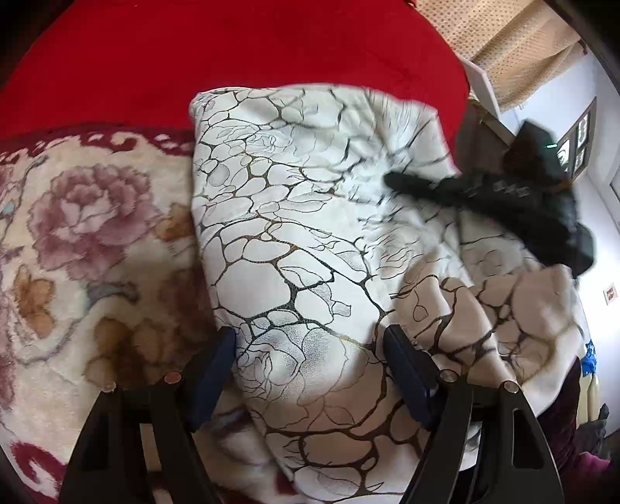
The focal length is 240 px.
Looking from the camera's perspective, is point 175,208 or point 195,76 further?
point 195,76

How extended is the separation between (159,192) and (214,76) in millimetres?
236

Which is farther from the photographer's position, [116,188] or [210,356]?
[116,188]

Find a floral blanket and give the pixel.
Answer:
(78, 248)

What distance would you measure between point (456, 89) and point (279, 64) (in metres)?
0.523

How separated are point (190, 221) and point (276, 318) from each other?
123mm

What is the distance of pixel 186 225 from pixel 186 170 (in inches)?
2.78

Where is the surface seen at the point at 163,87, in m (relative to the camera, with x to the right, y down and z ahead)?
(-0.209, -0.260, 0.221)

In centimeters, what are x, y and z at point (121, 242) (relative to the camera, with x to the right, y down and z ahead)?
(-13.4, -1.8, 13.2)

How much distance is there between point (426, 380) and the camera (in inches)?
2.71

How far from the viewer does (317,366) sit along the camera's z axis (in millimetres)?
98

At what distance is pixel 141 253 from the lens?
140mm

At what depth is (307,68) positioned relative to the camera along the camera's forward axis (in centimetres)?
30.4

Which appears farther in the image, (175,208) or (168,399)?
(175,208)

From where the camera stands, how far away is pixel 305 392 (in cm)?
9.5

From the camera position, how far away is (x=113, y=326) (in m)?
0.106

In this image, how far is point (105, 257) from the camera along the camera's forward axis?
0.393ft

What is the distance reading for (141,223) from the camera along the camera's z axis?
0.488 feet
